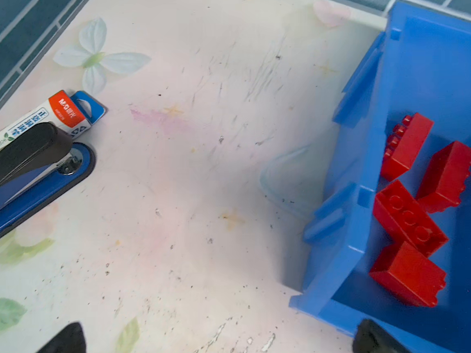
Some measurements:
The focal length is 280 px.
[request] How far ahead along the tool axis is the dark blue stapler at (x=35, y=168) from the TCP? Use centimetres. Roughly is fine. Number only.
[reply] 16
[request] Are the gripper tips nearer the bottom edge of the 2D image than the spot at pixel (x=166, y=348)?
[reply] no
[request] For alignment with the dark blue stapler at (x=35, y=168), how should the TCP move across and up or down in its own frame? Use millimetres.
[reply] 164 to the left / 23 down
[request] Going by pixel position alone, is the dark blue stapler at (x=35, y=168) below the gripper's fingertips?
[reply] no
